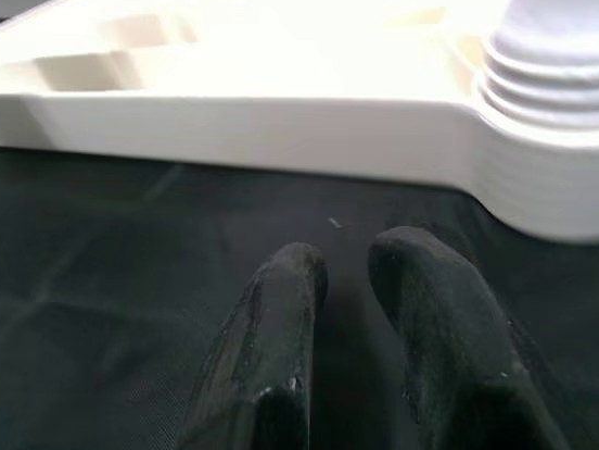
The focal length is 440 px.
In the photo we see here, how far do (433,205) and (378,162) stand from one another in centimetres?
2.7

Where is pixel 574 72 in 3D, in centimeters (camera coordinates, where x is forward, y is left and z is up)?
(9.1, -5.9, 3.3)

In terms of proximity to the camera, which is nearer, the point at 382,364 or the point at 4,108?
the point at 382,364

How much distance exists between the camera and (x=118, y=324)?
124 millimetres

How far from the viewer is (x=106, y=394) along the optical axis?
10.8cm

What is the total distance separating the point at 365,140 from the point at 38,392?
0.116 m

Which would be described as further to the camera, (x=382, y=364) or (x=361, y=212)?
(x=361, y=212)

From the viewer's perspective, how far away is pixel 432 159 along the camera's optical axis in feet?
0.462

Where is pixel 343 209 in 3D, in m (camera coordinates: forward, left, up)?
(0.137, -0.014, 0.005)

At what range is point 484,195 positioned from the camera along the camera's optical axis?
12.6 centimetres

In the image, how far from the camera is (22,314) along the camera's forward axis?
0.436 feet

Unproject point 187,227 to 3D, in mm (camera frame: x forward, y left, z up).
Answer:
(145, 36, -1)

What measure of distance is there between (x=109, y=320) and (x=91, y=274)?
0.84 inches

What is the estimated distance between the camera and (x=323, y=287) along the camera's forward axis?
84 millimetres

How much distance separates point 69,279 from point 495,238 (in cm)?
12.5

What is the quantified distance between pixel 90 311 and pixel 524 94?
12.9cm

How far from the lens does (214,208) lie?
14.9cm

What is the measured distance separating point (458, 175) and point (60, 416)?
0.411 ft

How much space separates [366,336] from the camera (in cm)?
8.3

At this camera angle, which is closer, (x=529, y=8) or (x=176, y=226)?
(x=529, y=8)

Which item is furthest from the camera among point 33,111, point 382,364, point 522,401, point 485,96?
point 33,111

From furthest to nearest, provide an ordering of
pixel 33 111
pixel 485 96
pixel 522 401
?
pixel 33 111 → pixel 485 96 → pixel 522 401

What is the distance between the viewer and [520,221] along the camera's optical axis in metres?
0.115
